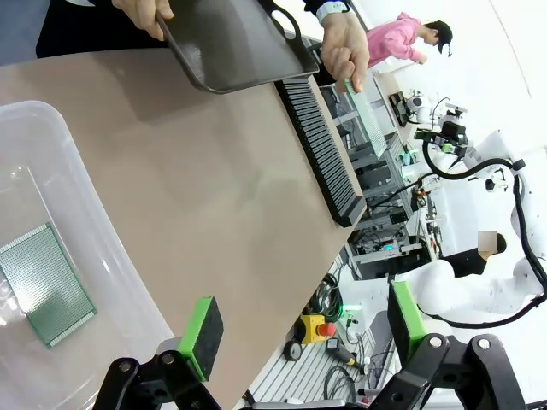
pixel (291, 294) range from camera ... 24.7 inches.
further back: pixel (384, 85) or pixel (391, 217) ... Pixel (391, 217).
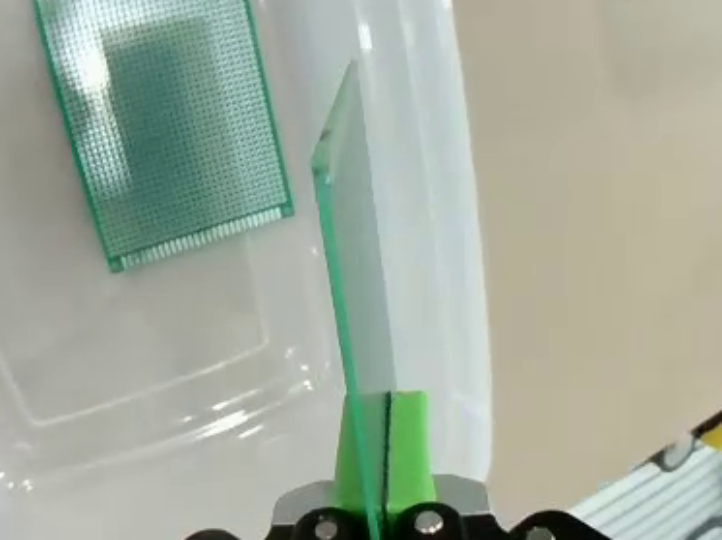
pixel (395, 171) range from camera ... 9.1 inches.
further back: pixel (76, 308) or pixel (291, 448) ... Pixel (291, 448).
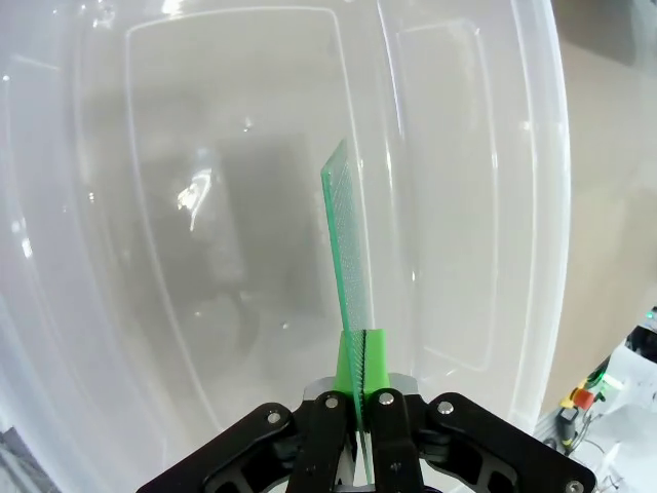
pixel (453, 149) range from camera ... 7.4 inches.
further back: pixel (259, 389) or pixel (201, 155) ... Pixel (259, 389).
